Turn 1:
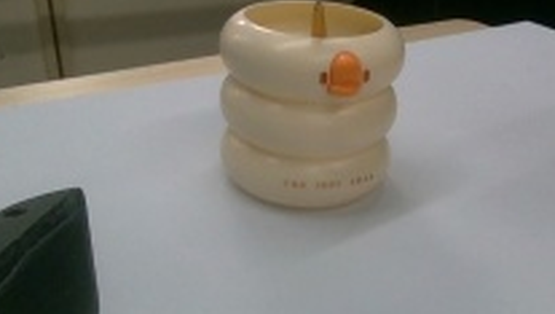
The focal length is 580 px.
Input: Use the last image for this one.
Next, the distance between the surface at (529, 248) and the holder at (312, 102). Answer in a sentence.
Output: The distance of the surface at (529, 248) from the holder at (312, 102) is about 14.1 cm.
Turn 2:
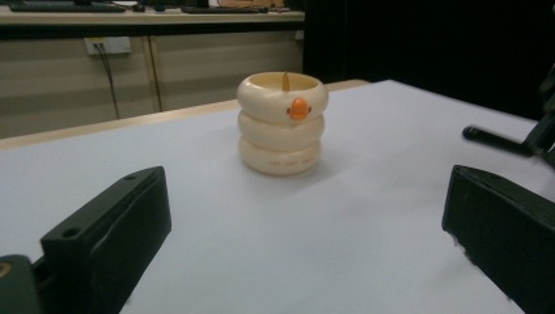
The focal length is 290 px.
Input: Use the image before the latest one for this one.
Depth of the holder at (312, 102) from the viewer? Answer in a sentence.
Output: The distance from the camera to the holder at (312, 102) is 29.7 cm.
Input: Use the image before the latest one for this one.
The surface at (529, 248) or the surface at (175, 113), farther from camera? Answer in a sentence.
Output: Ranking the surface at (529, 248) and the surface at (175, 113) by depth, the farther comes out as the surface at (175, 113).
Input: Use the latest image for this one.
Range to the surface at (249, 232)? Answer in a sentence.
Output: The camera's distance to the surface at (249, 232) comes out to 25.1 cm.
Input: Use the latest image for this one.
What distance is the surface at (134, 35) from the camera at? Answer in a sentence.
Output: Seen from the camera, the surface at (134, 35) lies at a depth of 97.0 cm.
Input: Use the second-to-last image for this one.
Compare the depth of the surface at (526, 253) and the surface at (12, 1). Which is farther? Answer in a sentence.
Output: Between the surface at (526, 253) and the surface at (12, 1), the more distant from the lens is the surface at (12, 1).
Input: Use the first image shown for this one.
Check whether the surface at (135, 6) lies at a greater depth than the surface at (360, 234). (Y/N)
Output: Y
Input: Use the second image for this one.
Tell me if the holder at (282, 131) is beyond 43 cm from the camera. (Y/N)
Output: N
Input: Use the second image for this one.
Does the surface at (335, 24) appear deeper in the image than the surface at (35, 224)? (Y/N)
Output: Y
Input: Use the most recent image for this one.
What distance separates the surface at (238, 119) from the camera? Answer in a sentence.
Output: Relative to the camera, the surface at (238, 119) sits at a depth of 32.2 cm.
